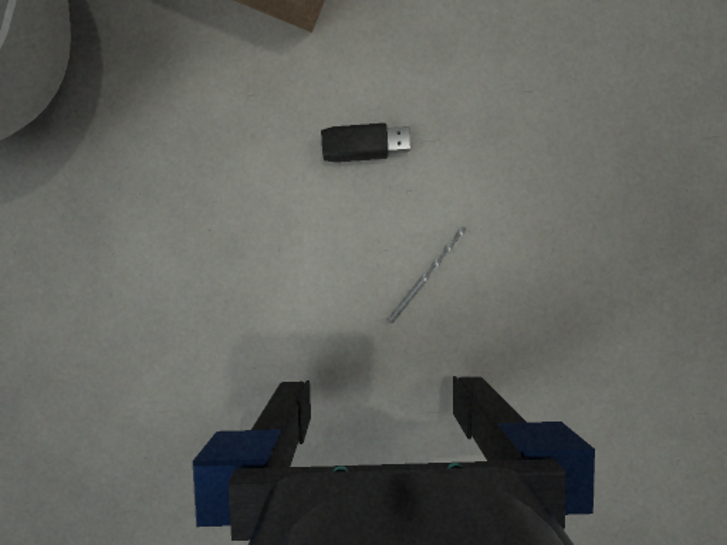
Input: Tell me the distance between the surface at <74, 56> and the USB stick near <364, 142>.
A. 6 cm
B. 10 cm
C. 17 cm
Output: C.
Input: How far into the scene is the USB stick near <364, 142>, counting from the camera?
A. 15 cm
B. 28 cm
Output: A.
Input: Can you tell if the surface at <430, 12> is more than 32 cm away from the camera?
A. Yes
B. No
Output: B.
Input: What's the z-distance of the surface at <179, 122> from the camera?
A. 16 cm
B. 25 cm
C. 10 cm
Output: A.
Input: How far away does the surface at <217, 290> sit from the point where this was shot?
A. 66 cm
B. 8 cm
C. 16 cm
D. 33 cm
Output: C.
